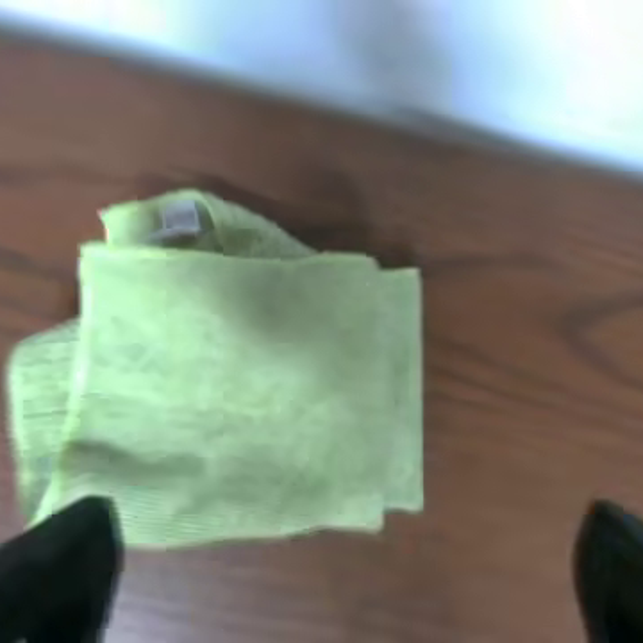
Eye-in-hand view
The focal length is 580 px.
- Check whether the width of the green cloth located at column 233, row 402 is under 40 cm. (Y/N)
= Y.
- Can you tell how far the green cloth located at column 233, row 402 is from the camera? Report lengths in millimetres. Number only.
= 266
